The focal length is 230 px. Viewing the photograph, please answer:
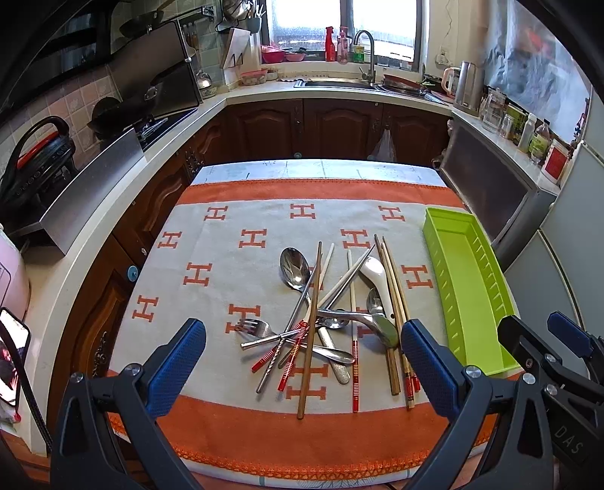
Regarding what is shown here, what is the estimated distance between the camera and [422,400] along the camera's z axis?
22.0 centimetres

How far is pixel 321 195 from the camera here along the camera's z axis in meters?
0.476

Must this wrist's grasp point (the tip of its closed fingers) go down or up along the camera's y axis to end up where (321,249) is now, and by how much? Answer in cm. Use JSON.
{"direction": "up", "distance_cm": 4.5}

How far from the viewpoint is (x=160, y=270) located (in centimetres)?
36.5

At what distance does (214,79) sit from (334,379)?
1360 millimetres

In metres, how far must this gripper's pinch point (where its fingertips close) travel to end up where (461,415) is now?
0.100

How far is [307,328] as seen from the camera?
279 millimetres

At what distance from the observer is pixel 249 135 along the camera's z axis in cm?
101.9

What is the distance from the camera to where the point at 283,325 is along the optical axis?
30.0 centimetres

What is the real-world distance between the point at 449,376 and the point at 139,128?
1010 mm

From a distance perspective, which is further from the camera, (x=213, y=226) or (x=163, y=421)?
(x=213, y=226)

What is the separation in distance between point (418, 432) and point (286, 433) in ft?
0.524

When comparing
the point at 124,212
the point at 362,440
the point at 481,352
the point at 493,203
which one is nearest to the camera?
the point at 362,440

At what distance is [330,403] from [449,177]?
115.6cm

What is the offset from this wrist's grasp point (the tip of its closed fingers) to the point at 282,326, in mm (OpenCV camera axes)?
(-24, 60, 170)

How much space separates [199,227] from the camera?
0.429 m

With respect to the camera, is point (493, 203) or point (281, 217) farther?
point (493, 203)

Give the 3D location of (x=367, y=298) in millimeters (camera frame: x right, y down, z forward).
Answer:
(94, 60, 315)

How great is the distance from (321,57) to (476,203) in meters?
1.298

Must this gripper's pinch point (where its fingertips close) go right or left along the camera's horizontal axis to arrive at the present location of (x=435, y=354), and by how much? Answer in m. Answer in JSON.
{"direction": "right", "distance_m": 0.056}

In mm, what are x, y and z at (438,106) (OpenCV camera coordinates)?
(668, -725, 807)

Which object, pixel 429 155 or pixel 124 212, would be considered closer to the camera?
pixel 124 212

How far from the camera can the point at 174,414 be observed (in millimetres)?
215

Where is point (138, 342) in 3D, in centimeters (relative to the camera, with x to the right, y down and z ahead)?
(-25.0, 13.3, 27.8)

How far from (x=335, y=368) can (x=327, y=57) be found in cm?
166.0

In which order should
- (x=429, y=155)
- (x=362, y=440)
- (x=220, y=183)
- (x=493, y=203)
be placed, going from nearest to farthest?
1. (x=362, y=440)
2. (x=220, y=183)
3. (x=493, y=203)
4. (x=429, y=155)

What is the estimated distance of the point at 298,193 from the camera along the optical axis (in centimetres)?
48.5
